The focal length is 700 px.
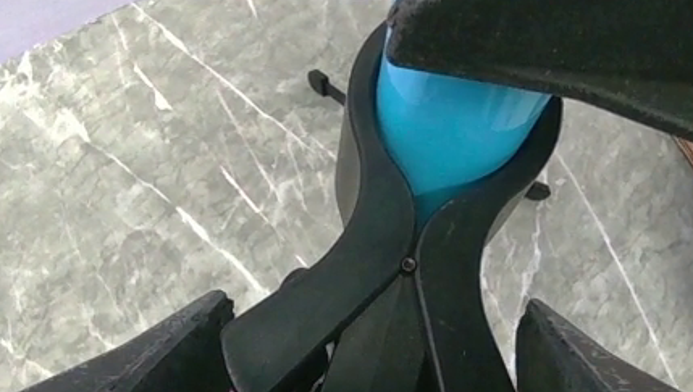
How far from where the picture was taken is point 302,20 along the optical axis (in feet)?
1.88

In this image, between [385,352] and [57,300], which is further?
[57,300]

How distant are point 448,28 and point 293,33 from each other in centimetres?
49.1

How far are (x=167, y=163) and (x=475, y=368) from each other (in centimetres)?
40.8

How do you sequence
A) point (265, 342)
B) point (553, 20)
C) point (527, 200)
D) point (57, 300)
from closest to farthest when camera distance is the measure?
point (553, 20)
point (265, 342)
point (57, 300)
point (527, 200)

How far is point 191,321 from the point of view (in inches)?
4.95

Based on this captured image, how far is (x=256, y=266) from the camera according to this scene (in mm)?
466

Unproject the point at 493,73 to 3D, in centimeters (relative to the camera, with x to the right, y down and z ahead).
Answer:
(2.0, -1.7, 9.5)

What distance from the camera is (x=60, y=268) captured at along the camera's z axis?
0.45 metres

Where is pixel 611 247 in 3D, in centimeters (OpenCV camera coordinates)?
(19.9, 3.9, 50.8)

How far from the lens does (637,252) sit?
508mm

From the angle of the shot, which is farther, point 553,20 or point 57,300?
point 57,300

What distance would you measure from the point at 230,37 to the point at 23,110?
0.16 meters

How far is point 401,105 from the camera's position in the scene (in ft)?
0.41

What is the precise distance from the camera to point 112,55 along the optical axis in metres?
0.53

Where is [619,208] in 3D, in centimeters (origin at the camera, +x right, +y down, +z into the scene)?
(21.2, 1.0, 52.5)

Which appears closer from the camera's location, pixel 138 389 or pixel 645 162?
pixel 138 389

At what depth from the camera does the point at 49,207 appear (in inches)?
18.45

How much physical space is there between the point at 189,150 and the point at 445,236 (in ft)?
1.31

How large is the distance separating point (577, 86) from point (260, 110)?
1.450 ft

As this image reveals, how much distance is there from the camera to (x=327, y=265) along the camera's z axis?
4.78 inches

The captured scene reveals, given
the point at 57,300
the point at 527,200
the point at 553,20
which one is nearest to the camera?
the point at 553,20

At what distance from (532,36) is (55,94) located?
0.48m
